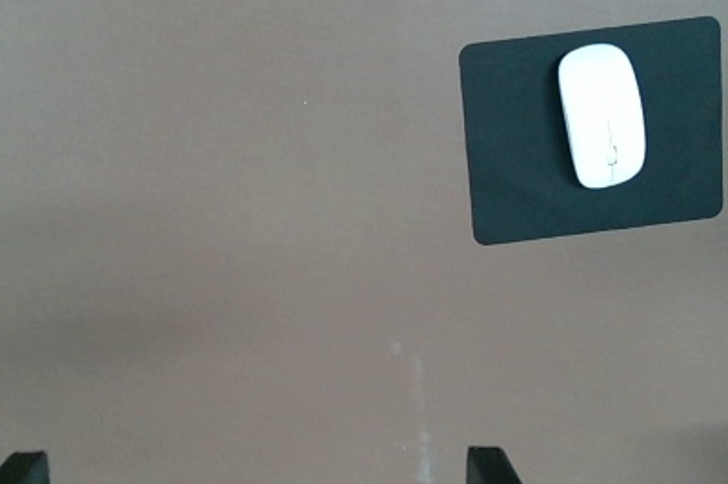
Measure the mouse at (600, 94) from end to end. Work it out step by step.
True size: about 11.1 cm
Opposite edges: (592, 44), (615, 184)
Apparent size = sqrt((615 - 592)^2 + (184 - 44)^2) = 142 px
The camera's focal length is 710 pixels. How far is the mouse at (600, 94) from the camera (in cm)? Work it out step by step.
Depth = focal length * true size / apparent size = 710 * 11.1 / 142 = 55.5 cm
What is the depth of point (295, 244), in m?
0.574
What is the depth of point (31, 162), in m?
0.557
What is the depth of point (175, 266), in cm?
57.6
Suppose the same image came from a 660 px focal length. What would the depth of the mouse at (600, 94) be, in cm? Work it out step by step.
Depth = focal length * true size / apparent size = 660 * 11.1 / 142 = 51.6 cm
